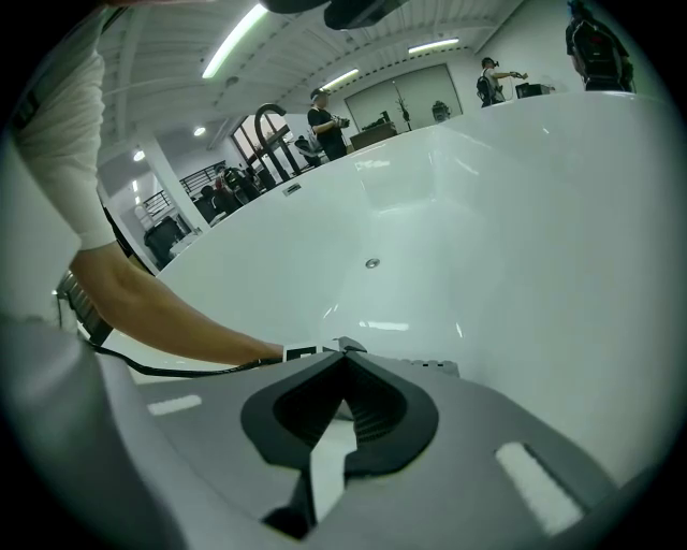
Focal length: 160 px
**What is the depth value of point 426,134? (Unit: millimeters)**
It's about 751 mm away.

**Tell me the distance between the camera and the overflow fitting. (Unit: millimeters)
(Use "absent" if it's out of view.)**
I'd estimate 768 mm.

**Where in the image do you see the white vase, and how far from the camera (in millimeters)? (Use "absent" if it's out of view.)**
absent

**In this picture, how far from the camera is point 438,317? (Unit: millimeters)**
Roughly 437 mm from the viewpoint.

